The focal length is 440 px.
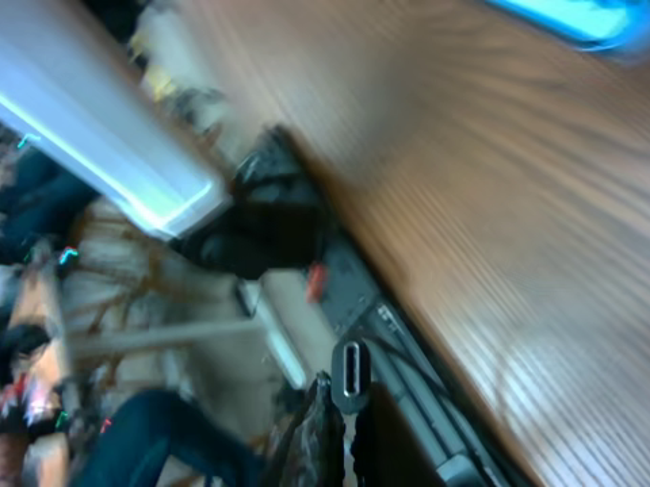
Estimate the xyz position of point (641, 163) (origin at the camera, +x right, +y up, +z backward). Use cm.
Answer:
(18.6, 4.8, -24.2)

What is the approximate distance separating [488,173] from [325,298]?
7.40 inches

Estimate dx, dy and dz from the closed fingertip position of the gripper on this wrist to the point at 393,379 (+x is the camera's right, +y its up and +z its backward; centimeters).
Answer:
(5.0, -8.0, -27.1)

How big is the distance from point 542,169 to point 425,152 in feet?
0.34

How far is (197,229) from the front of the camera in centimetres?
32.0

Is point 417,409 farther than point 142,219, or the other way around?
point 417,409

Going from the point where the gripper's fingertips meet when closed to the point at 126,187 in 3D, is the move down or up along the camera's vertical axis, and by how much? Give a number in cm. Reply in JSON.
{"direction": "up", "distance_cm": 6.9}

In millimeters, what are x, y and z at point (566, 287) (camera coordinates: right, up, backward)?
(158, -29, -274)

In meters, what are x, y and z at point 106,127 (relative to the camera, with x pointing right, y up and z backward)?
(-0.119, 0.063, -0.249)

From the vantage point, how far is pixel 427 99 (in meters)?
0.36

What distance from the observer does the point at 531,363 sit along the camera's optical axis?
0.955ft

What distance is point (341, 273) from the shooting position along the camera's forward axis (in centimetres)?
40.1

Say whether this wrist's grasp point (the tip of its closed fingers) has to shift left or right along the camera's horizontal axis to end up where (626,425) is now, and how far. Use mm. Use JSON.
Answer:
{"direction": "right", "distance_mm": 172}

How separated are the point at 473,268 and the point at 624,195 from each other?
115 mm

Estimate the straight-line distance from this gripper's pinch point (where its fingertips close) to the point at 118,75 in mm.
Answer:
228

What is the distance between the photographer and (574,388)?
0.881 ft

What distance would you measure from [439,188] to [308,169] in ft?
0.56

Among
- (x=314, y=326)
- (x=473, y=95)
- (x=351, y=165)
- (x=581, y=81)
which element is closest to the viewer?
(x=581, y=81)

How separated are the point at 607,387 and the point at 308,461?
26.7 centimetres

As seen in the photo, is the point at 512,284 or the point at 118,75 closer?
the point at 118,75

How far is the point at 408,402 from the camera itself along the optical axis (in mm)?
354

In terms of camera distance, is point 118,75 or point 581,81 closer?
point 118,75

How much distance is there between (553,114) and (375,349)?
23.3 centimetres

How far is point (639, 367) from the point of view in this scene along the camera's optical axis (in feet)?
0.79

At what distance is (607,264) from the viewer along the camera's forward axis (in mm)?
255

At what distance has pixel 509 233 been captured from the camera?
305 mm

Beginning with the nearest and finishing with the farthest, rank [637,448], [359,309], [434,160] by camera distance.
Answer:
[637,448] → [434,160] → [359,309]
